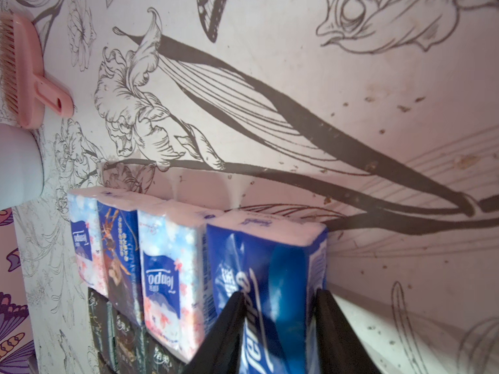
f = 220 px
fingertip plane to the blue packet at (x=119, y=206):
0.055 m.
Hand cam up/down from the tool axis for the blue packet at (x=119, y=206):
Up.
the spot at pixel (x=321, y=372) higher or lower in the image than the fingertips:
Lower.
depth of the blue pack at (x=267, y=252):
0.080 m.
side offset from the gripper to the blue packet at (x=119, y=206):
0.104 m left.
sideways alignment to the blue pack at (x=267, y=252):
0.005 m left.
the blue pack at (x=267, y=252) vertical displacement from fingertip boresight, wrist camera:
0.029 m up.
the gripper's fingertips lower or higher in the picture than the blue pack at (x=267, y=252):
Lower.
